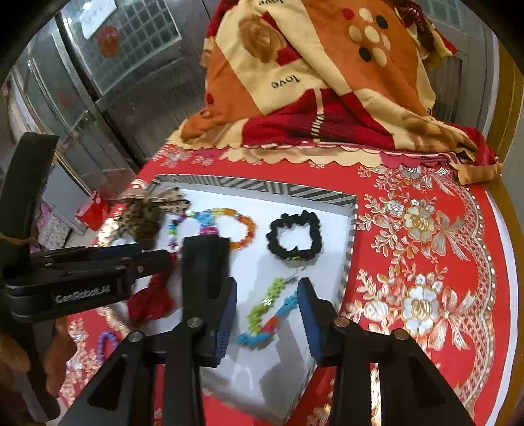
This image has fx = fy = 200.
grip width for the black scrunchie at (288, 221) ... 5.8 cm
